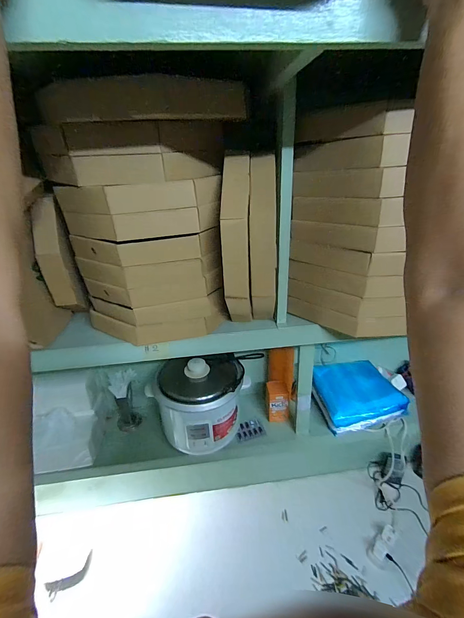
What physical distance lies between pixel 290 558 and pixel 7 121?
1350 mm

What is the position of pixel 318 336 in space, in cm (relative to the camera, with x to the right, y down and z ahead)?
(17.1, 5.4, 58.8)

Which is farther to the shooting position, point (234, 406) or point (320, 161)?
point (234, 406)

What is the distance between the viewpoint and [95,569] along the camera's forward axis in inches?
39.87

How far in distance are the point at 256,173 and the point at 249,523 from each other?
122.0cm

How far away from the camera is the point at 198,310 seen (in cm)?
54.2

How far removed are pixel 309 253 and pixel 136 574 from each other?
1.247m

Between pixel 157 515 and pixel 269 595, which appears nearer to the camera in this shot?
pixel 269 595

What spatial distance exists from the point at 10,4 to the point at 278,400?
0.888 metres

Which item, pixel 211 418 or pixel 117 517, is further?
pixel 117 517

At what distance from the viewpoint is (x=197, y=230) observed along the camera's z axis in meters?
0.470

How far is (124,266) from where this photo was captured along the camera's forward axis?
0.474 meters

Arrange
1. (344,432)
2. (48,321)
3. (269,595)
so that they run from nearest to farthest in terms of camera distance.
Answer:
(48,321)
(344,432)
(269,595)

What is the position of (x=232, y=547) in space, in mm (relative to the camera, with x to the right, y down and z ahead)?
(2, 878, 1086)

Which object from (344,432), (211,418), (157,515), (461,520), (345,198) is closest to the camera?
(461,520)

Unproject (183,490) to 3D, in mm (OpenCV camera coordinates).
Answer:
(-193, 718, 1166)

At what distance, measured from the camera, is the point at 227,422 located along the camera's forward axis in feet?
2.622

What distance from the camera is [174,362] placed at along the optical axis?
32.09 inches

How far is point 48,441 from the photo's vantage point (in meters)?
0.804

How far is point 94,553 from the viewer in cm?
103.0

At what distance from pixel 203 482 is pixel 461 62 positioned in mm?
1326

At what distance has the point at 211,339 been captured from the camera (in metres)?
0.603

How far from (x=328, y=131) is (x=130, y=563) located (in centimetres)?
141.0
